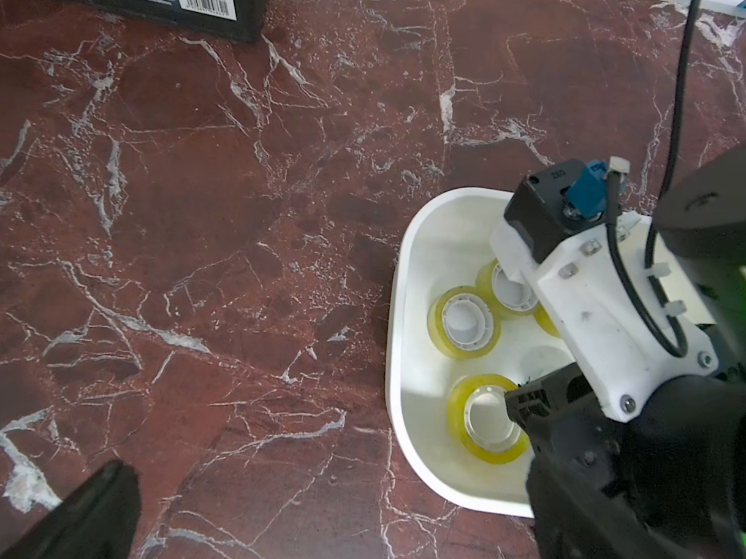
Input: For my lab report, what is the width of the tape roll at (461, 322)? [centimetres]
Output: I'd say 4.7 centimetres.
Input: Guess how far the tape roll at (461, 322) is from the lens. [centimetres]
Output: 28.2 centimetres from the camera.
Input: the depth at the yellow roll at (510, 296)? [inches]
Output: Close to 11.4 inches.
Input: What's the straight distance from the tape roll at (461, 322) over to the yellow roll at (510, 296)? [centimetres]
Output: approx 4.1 centimetres
